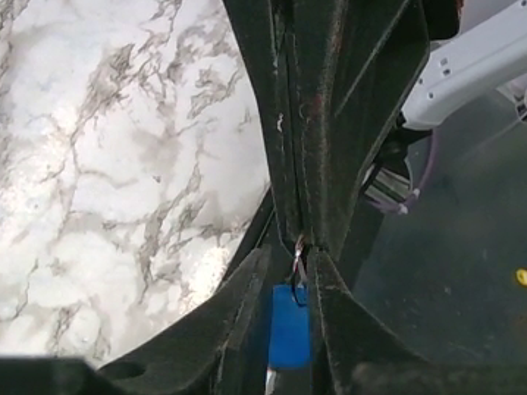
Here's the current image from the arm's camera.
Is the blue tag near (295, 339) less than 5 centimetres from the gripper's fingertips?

yes

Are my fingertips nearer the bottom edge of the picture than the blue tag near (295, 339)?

no

